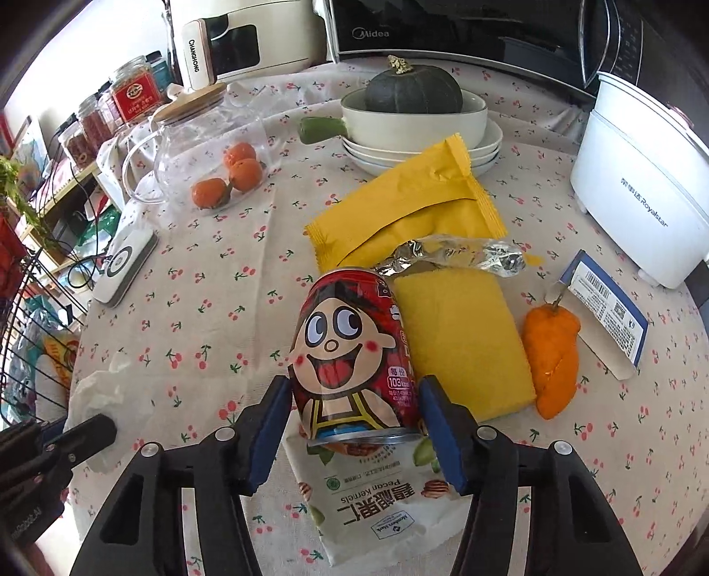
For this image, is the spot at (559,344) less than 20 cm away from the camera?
yes
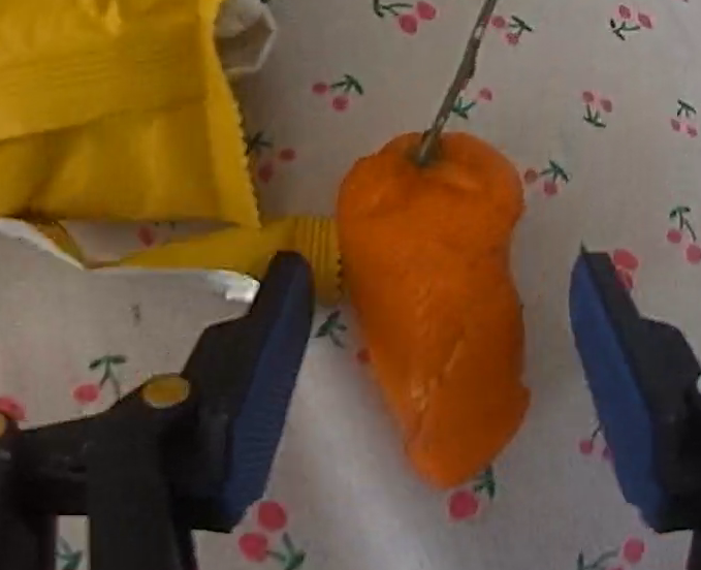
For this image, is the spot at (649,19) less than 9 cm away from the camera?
no
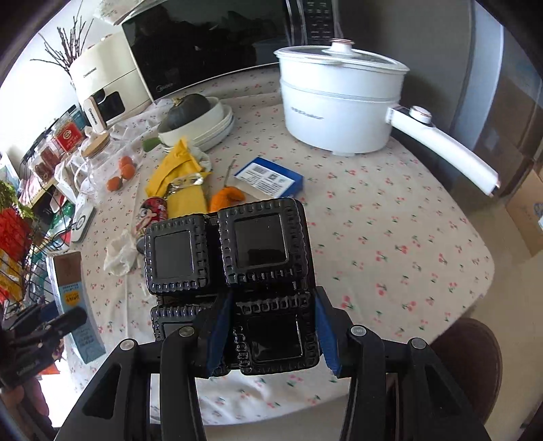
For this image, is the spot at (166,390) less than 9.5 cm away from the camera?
yes
